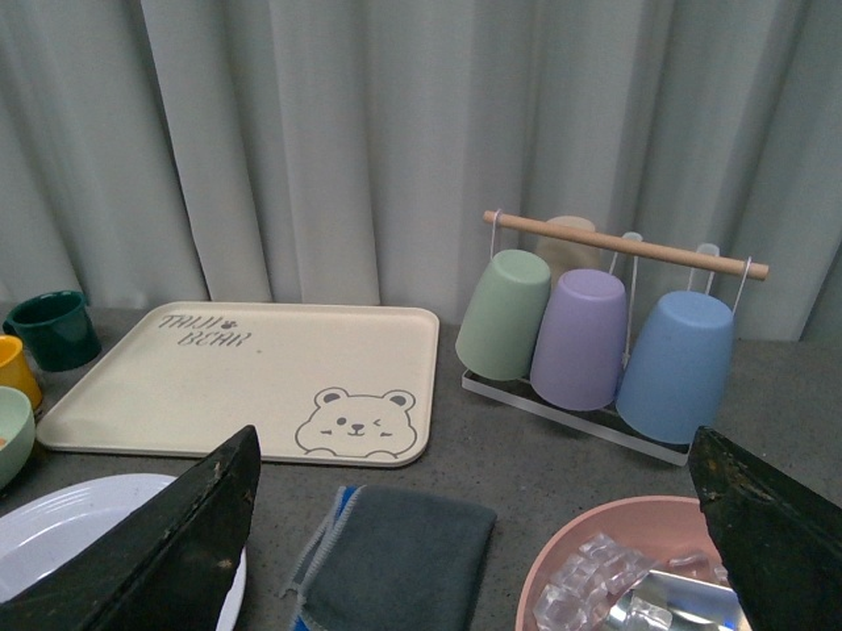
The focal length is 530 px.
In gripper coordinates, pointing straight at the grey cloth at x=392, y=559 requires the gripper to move down.
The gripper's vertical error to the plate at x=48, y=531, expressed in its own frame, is 27.4 cm down.
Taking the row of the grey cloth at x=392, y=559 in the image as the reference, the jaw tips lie above it.
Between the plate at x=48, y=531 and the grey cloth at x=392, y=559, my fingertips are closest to the grey cloth.
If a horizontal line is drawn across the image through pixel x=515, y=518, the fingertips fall above it.
